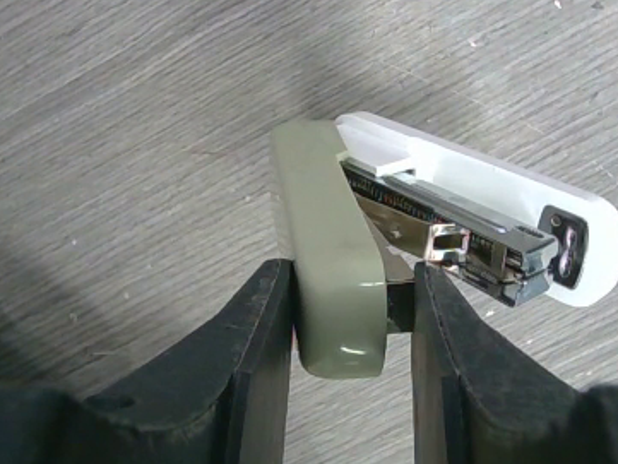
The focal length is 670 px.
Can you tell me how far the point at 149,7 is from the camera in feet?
0.799

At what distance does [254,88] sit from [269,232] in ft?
0.190

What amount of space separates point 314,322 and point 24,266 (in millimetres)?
192

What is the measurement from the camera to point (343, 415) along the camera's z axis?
0.303 metres

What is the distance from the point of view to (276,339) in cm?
10.8

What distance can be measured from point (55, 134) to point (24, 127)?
0.038ft

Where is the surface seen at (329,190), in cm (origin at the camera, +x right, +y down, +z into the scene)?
(0.5, -1.0, 15.8)

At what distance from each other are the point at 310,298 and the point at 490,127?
0.156 m

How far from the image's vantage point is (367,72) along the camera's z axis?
0.250 meters

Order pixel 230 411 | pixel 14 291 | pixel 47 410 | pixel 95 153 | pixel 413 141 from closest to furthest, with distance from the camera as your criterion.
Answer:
pixel 47 410 < pixel 230 411 < pixel 413 141 < pixel 95 153 < pixel 14 291

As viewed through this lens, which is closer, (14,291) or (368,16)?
(368,16)

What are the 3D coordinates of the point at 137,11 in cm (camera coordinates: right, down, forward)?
(-6.2, -8.0, 24.4)

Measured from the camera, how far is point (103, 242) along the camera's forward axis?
0.276 meters

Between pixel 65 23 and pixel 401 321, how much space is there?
18.2 centimetres

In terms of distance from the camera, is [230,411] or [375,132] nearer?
[230,411]

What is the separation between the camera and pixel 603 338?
287mm

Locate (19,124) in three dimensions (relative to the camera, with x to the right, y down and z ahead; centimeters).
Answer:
(-10.9, -4.1, 26.0)

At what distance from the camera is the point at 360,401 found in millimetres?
300

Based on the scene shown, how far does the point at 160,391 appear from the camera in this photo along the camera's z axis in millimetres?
79

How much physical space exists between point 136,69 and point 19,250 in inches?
3.52

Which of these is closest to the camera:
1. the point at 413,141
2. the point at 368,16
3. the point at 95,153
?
the point at 413,141

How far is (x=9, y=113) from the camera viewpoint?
0.849 feet

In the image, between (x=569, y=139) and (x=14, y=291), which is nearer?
(x=569, y=139)
